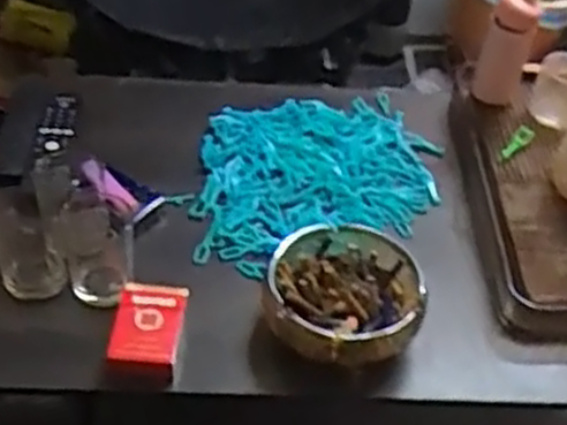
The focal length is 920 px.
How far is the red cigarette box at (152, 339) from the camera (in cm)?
79.8
